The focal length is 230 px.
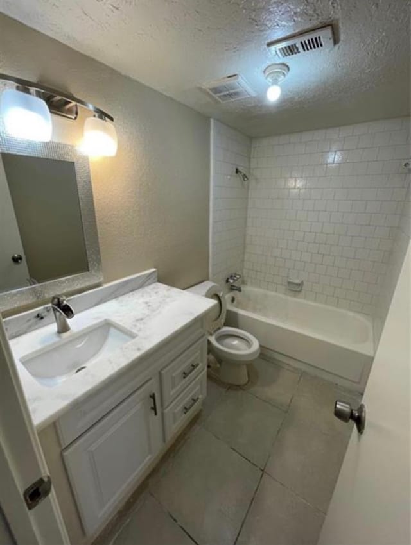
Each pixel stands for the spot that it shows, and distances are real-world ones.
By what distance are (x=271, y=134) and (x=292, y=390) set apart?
246 centimetres

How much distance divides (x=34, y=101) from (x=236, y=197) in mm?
1890

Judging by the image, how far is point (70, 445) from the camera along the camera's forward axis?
792 mm

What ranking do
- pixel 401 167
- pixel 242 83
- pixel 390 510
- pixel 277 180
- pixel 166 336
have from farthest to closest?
pixel 277 180, pixel 401 167, pixel 242 83, pixel 166 336, pixel 390 510

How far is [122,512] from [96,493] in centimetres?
38

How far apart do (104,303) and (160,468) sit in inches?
39.6

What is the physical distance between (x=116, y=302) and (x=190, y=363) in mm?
573

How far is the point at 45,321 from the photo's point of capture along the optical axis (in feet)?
3.71

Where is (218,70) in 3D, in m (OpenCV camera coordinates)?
(0.07, -1.06, 1.20)

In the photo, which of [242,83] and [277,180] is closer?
[242,83]

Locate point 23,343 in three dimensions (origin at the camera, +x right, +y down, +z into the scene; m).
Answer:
(-0.80, 0.31, 1.01)

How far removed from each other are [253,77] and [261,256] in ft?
6.04

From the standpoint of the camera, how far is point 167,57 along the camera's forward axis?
1.11 metres

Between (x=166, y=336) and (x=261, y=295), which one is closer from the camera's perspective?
(x=166, y=336)

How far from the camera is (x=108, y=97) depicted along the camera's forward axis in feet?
4.00

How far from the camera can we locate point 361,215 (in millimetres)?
2162

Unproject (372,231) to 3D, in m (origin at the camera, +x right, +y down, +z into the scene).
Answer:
(1.56, -0.39, 2.14)

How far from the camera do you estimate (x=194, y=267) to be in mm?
2102

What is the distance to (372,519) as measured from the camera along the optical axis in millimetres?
436

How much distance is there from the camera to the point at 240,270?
9.59 ft

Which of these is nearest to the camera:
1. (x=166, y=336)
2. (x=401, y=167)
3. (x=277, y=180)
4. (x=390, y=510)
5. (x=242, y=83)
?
(x=390, y=510)

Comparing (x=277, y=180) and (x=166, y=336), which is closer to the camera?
(x=166, y=336)

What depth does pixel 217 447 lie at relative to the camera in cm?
144
